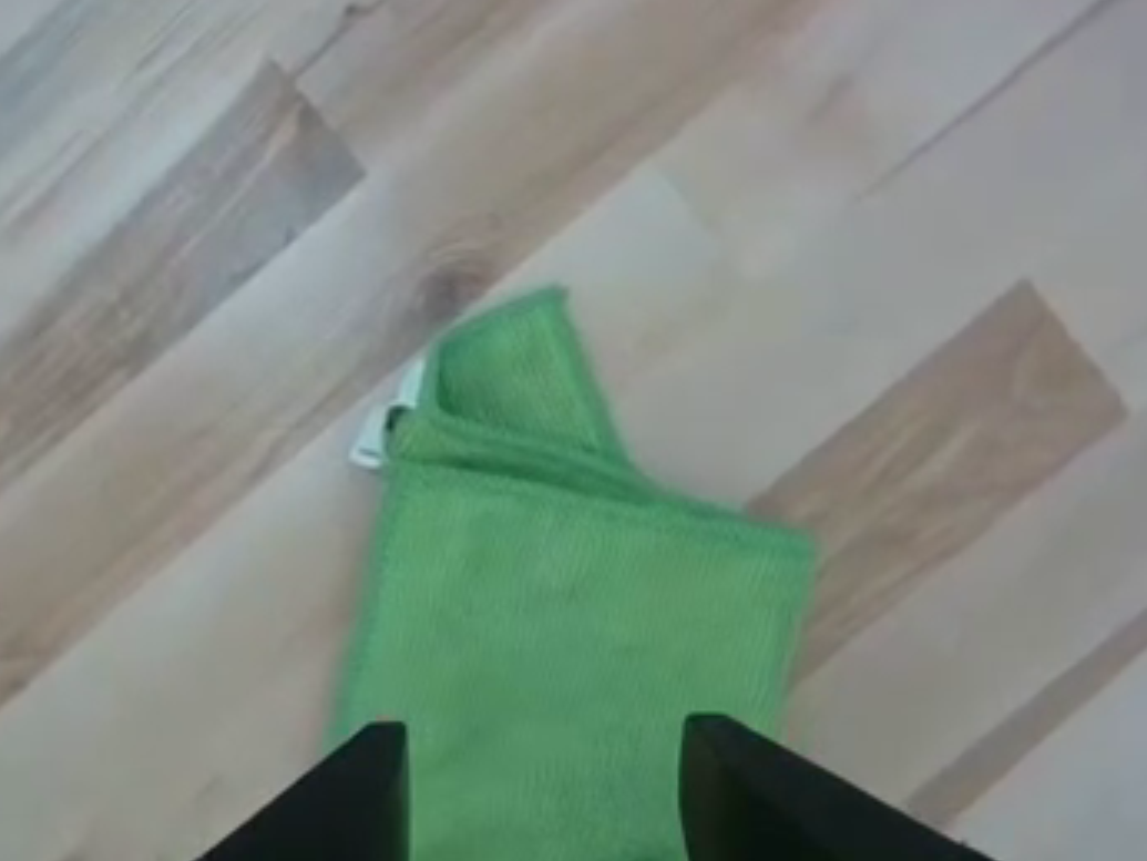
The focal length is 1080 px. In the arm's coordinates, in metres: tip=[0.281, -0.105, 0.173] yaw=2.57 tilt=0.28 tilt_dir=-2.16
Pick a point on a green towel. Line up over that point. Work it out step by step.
Green towel: at (570, 666)
Spot straight below the gripper: (478, 613)
Offset right in the image: about 0.023 m
Offset up in the image: about -0.014 m
Image right, in the arm's axes = (cos(yaw), sin(yaw)) = (cos(2.57), sin(2.57)) = (-0.841, 0.541)
Image up, in the arm's axes = (-sin(yaw), cos(yaw)) = (-0.541, -0.841)
Move = offset right * image right + offset up * image up = 0.023 * (-0.841, 0.541) + (-0.014) * (-0.541, -0.841) = (-0.012, 0.024) m
New position = tip + move = (0.281, -0.105) + (-0.012, 0.024) = (0.269, -0.081) m
Length of the move = sqrt((-0.012)^2 + 0.024^2) = 0.027 m
Lined up before the move (within 0.02 m)? 0.027 >= 0.02, so no
